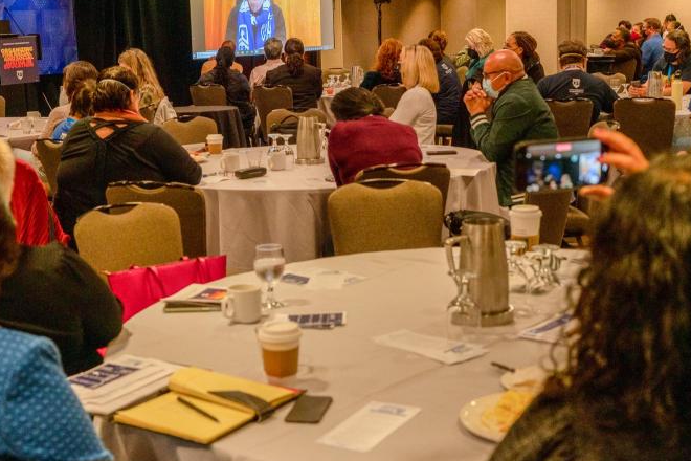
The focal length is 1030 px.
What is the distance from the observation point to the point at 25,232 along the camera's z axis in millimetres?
4003

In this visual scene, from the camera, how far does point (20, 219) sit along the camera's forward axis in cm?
400

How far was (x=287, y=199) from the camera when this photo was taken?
17.4ft

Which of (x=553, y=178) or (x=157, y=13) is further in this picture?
(x=157, y=13)

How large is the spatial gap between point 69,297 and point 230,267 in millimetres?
2956

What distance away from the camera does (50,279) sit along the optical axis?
2.53 meters

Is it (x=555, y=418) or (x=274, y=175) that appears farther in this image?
(x=274, y=175)

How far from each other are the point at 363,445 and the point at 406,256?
5.23ft

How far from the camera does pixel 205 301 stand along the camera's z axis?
9.78 feet

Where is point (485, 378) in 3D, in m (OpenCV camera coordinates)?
(0.32, 0.34, 2.36)

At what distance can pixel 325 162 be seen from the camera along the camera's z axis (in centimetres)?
623

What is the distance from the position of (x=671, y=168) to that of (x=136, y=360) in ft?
5.18

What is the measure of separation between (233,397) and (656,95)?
7.58m

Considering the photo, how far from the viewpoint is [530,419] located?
4.40 ft

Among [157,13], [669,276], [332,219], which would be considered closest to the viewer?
[669,276]

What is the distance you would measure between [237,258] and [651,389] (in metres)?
4.30

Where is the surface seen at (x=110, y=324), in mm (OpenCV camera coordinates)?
(-600, 239, 2623)

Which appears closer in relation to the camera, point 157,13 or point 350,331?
point 350,331

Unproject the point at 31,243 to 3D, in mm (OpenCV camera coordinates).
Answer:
(-1241, 52, 4055)

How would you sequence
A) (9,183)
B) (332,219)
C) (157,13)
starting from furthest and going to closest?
1. (157,13)
2. (332,219)
3. (9,183)

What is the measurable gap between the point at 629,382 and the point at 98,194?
4087 millimetres

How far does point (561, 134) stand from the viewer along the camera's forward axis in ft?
26.2

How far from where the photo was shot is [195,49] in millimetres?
14498
